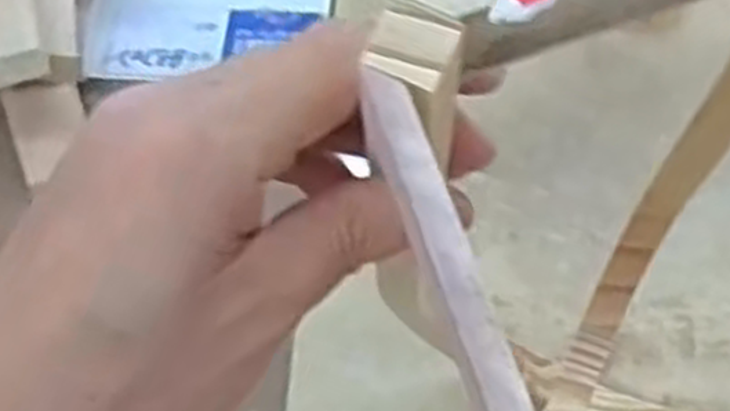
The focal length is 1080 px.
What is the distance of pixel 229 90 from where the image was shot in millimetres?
222

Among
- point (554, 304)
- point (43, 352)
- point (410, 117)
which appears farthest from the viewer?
point (554, 304)

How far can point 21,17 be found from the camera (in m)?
0.49

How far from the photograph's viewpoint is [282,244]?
234mm

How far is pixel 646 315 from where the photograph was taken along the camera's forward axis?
442 millimetres

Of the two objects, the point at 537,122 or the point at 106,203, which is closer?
the point at 106,203

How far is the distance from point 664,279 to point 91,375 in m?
0.29

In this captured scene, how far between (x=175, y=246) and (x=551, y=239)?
275 millimetres

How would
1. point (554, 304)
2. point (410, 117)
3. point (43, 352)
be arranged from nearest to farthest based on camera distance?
point (410, 117)
point (43, 352)
point (554, 304)

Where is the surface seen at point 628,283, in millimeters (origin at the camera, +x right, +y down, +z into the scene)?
(102, 30, 408)

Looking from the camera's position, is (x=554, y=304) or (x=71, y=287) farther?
(x=554, y=304)

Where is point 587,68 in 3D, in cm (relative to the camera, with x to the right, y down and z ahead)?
(10.6, -6.5, 50.4)

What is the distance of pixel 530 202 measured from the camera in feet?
1.54

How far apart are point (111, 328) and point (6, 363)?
0.02 metres

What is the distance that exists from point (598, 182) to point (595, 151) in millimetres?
16

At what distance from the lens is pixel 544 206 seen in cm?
47.0

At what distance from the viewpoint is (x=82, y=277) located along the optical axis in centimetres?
21.6

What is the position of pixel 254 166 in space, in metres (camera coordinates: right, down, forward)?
(-0.021, -0.008, 0.219)

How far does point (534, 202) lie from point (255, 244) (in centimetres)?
25.8

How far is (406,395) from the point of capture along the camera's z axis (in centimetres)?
43.9

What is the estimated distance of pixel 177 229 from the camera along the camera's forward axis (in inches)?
8.48

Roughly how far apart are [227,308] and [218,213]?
21 millimetres
